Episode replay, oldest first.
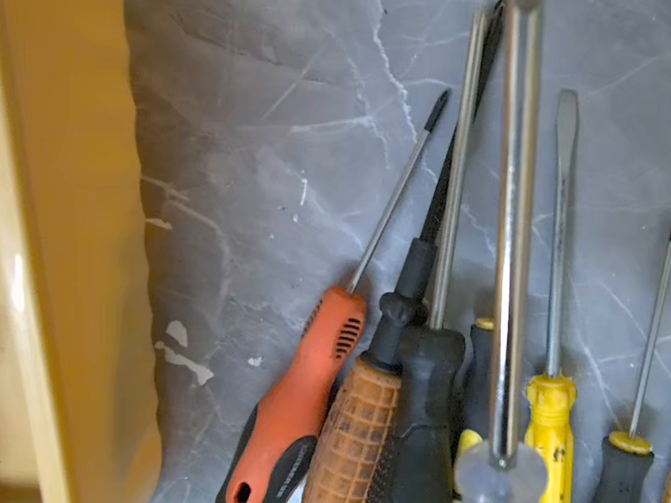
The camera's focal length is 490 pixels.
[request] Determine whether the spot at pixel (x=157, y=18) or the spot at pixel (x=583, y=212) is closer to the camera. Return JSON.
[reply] {"estimate": "spot at pixel (x=583, y=212)"}
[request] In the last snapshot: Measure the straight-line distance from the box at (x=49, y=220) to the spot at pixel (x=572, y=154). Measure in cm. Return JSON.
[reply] {"estimate_cm": 14.7}
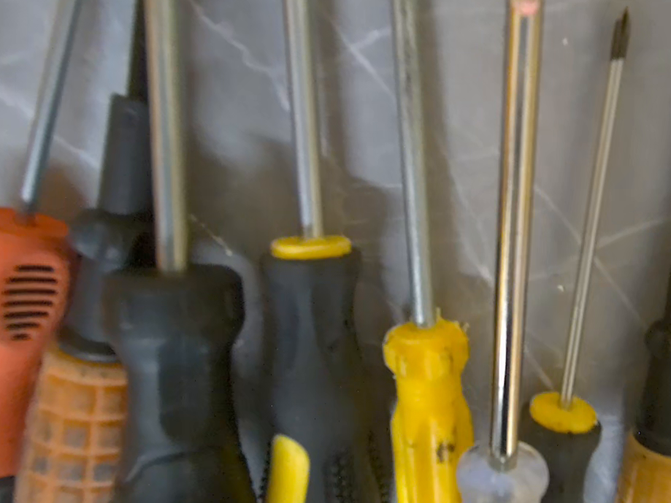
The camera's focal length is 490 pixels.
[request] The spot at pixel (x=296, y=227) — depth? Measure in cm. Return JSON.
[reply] {"estimate_cm": 10.9}
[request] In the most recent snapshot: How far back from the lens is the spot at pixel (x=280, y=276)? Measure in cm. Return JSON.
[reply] {"estimate_cm": 9.5}
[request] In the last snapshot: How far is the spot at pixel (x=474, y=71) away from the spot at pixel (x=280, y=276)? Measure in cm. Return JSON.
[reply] {"estimate_cm": 5.2}
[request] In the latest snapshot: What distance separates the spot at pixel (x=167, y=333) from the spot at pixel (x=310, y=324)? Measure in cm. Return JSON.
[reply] {"estimate_cm": 2.3}
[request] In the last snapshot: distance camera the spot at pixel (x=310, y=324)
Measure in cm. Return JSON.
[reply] {"estimate_cm": 9.6}
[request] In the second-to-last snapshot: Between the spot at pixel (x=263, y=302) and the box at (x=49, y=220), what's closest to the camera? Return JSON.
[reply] {"estimate": "box at (x=49, y=220)"}
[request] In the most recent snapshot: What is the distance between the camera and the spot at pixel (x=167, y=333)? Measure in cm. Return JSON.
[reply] {"estimate_cm": 9.0}
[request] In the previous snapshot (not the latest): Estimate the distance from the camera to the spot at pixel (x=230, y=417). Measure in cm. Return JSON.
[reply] {"estimate_cm": 20.6}
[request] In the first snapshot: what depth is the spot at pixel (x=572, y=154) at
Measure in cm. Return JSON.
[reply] {"estimate_cm": 15.9}
